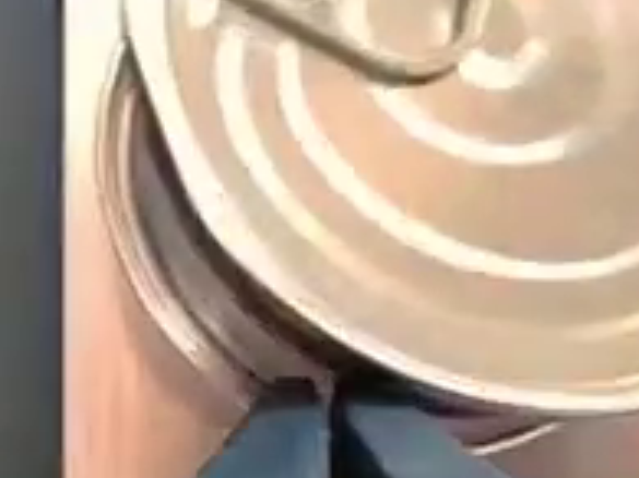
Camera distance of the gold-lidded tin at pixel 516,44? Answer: around 0.120 m
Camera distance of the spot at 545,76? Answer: around 0.120 m
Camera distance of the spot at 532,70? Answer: around 0.120 m
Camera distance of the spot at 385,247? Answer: around 0.111 m
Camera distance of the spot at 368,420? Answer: around 0.093 m
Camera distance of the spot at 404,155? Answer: around 0.115 m
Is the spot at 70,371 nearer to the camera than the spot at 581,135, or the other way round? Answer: the spot at 581,135
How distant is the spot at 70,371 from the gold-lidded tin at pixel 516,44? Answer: around 0.094 m
